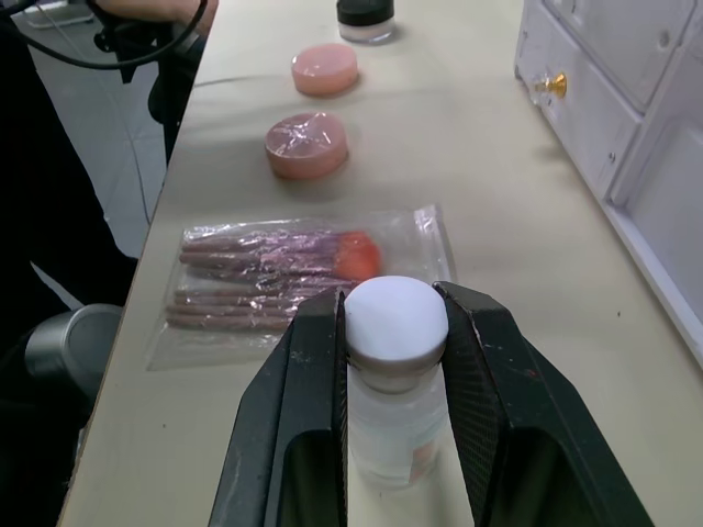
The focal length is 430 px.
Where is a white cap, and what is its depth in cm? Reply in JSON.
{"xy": [397, 313], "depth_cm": 8.5}
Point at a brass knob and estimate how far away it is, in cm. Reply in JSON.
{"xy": [555, 85], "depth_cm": 24.8}
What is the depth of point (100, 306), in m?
0.358
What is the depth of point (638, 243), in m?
0.202
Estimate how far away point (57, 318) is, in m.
0.338
